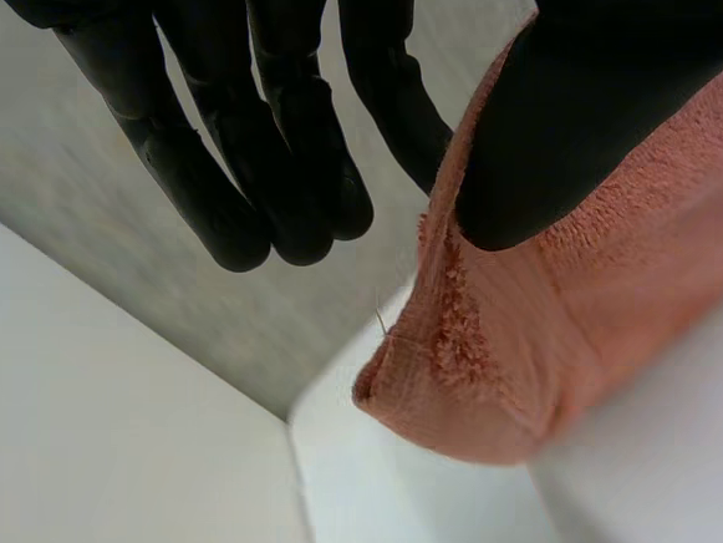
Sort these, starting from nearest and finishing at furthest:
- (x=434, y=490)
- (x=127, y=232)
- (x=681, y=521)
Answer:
(x=681, y=521)
(x=434, y=490)
(x=127, y=232)

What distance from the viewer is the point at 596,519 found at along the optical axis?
343 mm

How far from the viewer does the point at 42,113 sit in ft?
1.88

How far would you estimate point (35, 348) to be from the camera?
0.49 m

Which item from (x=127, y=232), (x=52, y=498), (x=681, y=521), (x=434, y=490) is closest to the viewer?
(x=681, y=521)

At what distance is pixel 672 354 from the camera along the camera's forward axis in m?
0.35

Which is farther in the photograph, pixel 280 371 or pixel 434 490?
pixel 280 371

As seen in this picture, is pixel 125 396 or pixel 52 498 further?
pixel 125 396

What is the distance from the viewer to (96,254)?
0.64 metres

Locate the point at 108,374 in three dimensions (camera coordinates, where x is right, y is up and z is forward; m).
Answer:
(-0.281, -0.114, 0.538)

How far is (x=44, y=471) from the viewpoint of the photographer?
38.5 centimetres

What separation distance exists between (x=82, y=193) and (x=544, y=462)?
1.981 ft

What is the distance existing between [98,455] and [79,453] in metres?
0.02

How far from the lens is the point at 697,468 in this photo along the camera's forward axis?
309mm

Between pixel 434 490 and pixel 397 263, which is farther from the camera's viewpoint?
pixel 397 263

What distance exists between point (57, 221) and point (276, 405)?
403 mm

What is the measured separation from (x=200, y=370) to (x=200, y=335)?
0.163 ft

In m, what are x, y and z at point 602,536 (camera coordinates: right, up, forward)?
(0.166, -0.182, 0.335)

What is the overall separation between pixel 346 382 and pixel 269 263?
7.90 inches

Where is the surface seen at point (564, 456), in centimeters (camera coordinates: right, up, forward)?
(16.0, -14.6, 38.5)

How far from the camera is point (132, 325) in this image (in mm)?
656

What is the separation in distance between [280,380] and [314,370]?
54mm

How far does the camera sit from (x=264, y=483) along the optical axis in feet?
1.85
